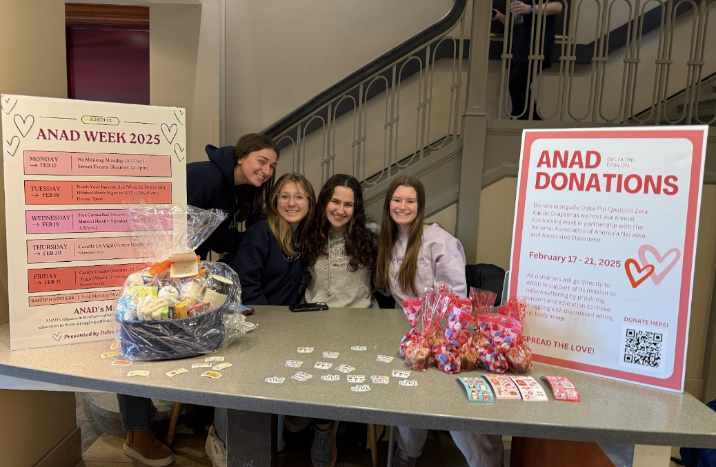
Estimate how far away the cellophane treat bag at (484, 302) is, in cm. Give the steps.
Edges: (474, 287), (474, 317)
Real span ≈ 9.3 cm
Span in pixels = 317 - 287 = 30 px
Focal length ≈ 450 px
Distance from the camera = focal length · real span / span in pixels = 450 · 9.3 / 30 = 139.5 cm
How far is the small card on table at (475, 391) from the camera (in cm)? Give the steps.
Edges: (456, 378), (493, 401)
Real span ≈ 11.1 cm
Span in pixels = √((493 - 456)² + (401 - 378)²) = 44 px
Distance from the camera = focal length · real span / span in pixels = 450 · 11.1 / 44 = 113.5 cm
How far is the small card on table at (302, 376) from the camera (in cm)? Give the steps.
Edges: (291, 377), (312, 376)
Real span ≈ 5.6 cm
Span in pixels = √((312 - 291)² + (377 - 376)²) = 21 px
Distance from the camera = focal length · real span / span in pixels = 450 · 5.6 / 21 = 120.0 cm
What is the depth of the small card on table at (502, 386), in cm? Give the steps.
Edges: (482, 374), (520, 398)
Real span ≈ 11.7 cm
Span in pixels = √((520 - 482)² + (398 - 374)²) = 45 px
Distance from the camera = focal length · real span / span in pixels = 450 · 11.7 / 45 = 117.0 cm
